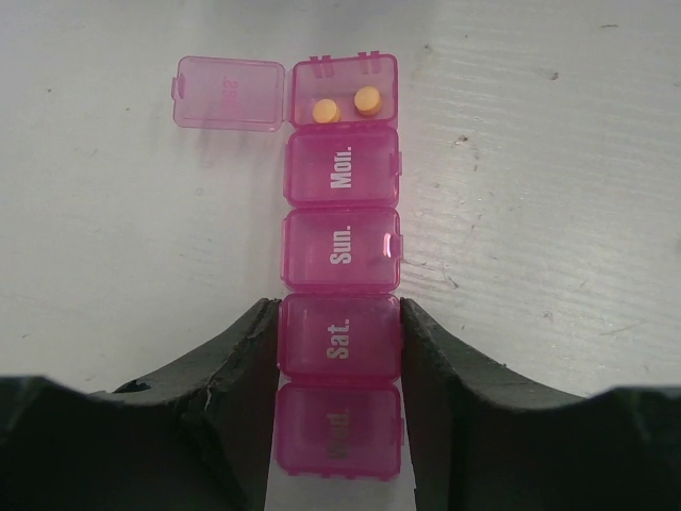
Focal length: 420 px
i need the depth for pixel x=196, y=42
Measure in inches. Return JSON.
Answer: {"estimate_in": 7.3}
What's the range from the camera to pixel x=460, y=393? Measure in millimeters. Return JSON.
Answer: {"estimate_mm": 74}
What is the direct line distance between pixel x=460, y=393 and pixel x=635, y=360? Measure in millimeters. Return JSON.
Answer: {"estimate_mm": 104}
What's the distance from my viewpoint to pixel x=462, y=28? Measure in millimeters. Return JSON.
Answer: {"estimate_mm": 169}
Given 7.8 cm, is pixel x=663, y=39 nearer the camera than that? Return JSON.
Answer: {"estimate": false}
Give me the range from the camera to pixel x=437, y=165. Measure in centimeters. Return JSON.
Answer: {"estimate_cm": 16.1}
